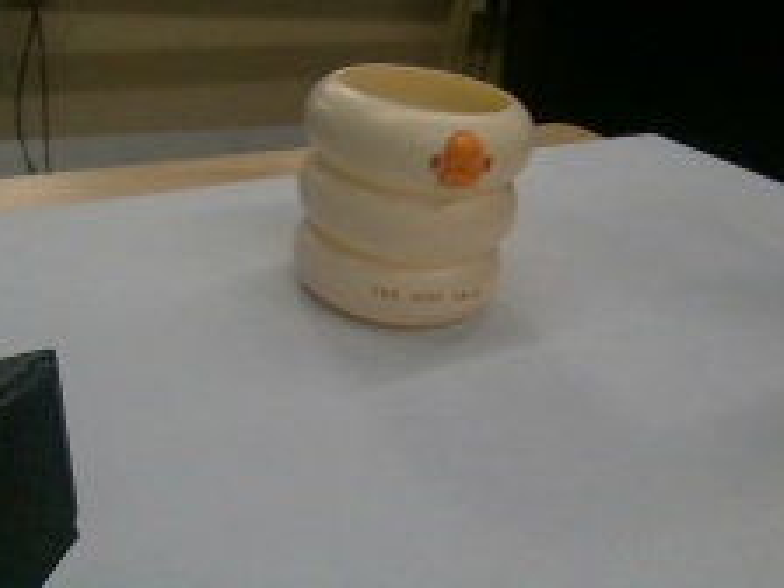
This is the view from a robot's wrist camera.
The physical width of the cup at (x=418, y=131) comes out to 10.0 cm.
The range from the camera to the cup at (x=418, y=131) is 30.2 cm.
